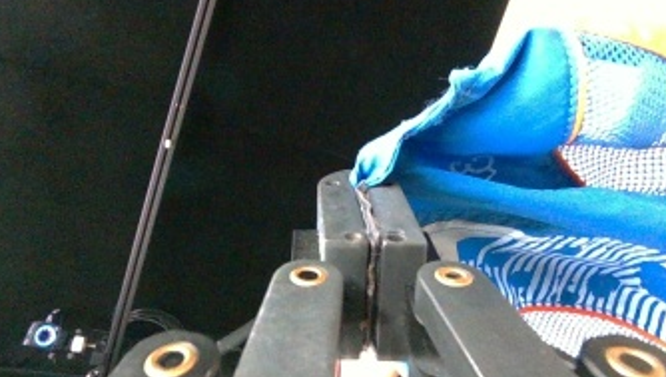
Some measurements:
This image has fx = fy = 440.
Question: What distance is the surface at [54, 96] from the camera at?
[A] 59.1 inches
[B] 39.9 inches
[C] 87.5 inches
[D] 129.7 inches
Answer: B

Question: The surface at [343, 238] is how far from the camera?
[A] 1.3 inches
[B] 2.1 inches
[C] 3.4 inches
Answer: C

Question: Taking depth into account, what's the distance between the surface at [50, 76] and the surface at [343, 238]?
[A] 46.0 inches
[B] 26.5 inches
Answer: A

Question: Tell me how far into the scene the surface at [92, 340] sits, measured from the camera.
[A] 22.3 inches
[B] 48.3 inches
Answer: B

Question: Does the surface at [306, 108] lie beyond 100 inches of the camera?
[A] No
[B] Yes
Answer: A

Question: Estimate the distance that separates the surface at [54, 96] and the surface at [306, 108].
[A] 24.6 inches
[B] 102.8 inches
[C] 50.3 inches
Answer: A

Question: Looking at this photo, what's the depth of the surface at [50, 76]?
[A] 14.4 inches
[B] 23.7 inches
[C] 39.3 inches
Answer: C

